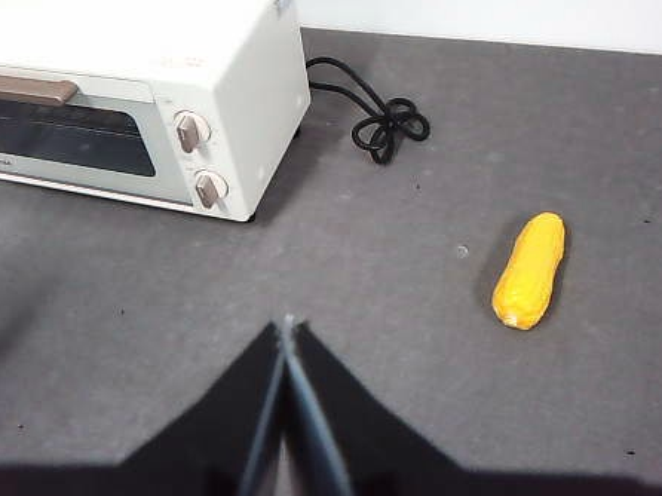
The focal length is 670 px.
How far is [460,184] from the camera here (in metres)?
0.741

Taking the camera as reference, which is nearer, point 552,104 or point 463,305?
point 463,305

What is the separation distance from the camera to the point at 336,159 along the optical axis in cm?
78.6

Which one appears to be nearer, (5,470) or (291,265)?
(5,470)

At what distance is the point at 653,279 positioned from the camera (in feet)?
2.100

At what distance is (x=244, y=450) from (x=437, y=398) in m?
0.520

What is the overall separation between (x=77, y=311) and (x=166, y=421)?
0.544 ft

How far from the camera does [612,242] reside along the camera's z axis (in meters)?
0.672

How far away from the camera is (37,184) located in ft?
2.525

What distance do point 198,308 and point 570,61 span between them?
56.7 cm

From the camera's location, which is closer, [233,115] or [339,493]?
[339,493]

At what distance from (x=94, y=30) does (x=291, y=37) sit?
20.4 centimetres

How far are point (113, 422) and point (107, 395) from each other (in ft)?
0.095

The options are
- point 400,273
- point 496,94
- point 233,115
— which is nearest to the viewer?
point 233,115

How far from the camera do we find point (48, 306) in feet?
2.234

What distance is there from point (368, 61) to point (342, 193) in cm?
25.6

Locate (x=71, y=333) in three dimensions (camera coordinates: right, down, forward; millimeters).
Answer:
(-257, 85, 658)

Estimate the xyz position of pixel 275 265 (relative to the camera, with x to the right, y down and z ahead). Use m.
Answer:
(-0.058, 0.018, 0.691)

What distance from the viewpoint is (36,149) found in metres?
0.716

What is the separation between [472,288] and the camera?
652 millimetres

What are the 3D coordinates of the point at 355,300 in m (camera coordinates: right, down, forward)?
(0.023, 0.051, 0.654)

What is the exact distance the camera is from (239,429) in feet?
0.290

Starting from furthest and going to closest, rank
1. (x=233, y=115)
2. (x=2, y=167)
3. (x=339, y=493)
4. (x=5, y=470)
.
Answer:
(x=2, y=167) → (x=233, y=115) → (x=339, y=493) → (x=5, y=470)
